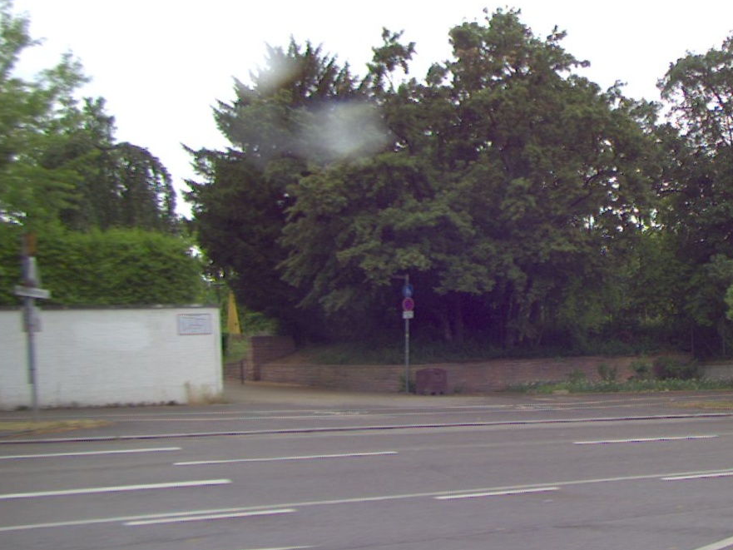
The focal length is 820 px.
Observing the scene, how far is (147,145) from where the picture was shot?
24884mm

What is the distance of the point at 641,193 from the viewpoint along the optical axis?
26940 millimetres

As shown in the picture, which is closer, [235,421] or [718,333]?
[235,421]

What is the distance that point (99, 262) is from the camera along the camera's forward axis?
20484 millimetres

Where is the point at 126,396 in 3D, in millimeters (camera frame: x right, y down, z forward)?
(-5591, 2792, 20260)

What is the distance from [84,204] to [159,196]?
190 cm

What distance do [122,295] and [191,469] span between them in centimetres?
1190

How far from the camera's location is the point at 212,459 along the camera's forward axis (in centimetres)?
1015

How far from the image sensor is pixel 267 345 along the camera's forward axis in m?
35.4

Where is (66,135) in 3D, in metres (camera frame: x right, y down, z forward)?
(-8.12, -3.64, 24.59)

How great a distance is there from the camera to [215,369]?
21.1 meters

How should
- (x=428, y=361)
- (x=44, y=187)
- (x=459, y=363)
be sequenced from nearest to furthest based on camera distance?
(x=44, y=187)
(x=428, y=361)
(x=459, y=363)

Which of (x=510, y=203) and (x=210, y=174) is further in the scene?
(x=210, y=174)

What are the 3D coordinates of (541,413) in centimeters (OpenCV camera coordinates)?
(353, 270, 1615)

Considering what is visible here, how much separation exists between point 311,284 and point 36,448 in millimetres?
19945

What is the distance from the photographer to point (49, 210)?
2078cm

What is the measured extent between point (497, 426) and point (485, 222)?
1552cm

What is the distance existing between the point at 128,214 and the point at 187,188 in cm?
1011

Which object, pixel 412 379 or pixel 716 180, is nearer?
pixel 412 379

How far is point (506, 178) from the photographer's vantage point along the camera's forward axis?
28.0 m

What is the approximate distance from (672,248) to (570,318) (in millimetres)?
5506

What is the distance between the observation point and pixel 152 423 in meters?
14.3

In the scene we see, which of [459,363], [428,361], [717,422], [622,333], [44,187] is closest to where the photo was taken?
[717,422]
